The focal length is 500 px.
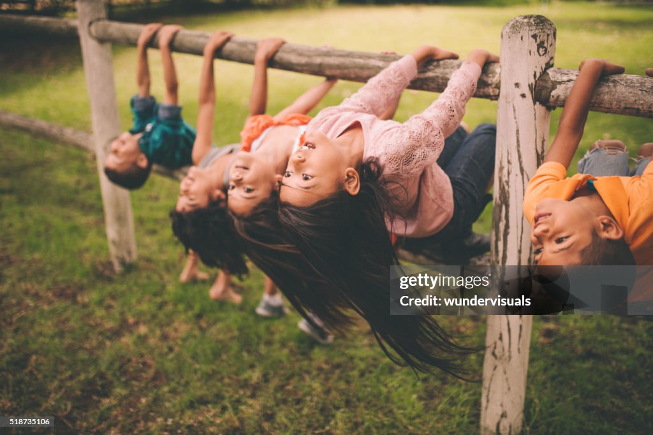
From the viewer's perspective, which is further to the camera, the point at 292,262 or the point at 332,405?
the point at 332,405

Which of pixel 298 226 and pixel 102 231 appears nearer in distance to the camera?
pixel 298 226

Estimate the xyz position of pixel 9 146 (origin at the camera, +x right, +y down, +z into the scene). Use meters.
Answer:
(-3.70, -0.83, 5.87)

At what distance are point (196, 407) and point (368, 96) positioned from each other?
176cm

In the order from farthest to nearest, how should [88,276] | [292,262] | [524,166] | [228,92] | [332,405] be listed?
[228,92] → [88,276] → [332,405] → [292,262] → [524,166]

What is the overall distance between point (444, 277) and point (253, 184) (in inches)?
36.7

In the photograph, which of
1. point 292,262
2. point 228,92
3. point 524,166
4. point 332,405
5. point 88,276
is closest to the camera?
point 524,166

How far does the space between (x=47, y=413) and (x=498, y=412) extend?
216 centimetres

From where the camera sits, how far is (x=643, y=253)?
1480 millimetres

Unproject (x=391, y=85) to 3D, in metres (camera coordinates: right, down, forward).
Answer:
(0.27, -0.55, 2.09)

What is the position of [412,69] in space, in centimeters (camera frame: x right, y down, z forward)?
(36, -62, 210)

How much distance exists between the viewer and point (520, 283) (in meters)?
1.89

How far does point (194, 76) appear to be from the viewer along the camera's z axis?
796 cm

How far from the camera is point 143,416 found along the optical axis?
2.53 meters

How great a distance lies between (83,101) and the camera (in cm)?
726

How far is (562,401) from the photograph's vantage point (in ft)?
7.83

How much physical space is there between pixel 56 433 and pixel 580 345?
271cm

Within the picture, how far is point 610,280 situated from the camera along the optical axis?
1.53 m

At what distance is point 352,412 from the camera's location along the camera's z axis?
248 centimetres

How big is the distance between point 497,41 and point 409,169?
7.34 metres

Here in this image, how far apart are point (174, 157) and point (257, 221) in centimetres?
123

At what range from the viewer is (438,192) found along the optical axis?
204cm

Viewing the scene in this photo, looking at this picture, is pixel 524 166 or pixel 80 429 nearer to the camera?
pixel 524 166
